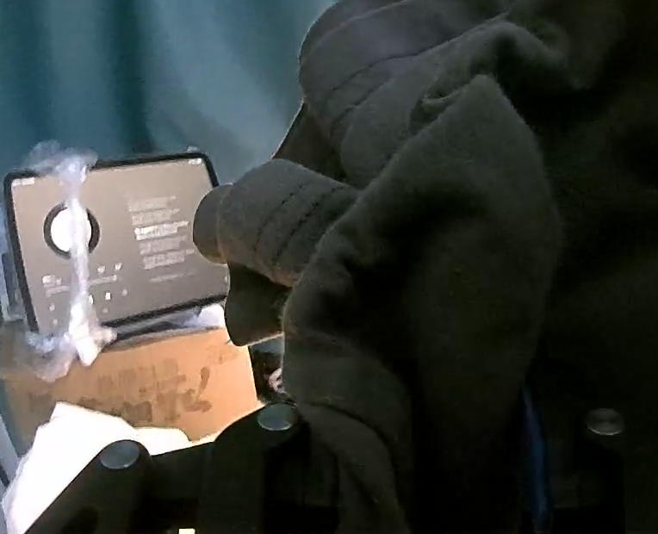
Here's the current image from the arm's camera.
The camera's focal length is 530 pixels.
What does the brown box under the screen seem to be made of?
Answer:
Cardboard
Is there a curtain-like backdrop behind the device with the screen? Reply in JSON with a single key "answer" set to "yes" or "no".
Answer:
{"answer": "yes"}
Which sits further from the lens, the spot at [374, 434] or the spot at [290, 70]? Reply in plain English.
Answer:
The spot at [290, 70] is further.
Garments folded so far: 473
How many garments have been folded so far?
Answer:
473 garments
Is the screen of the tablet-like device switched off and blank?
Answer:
No, the screen is lit and showing something.
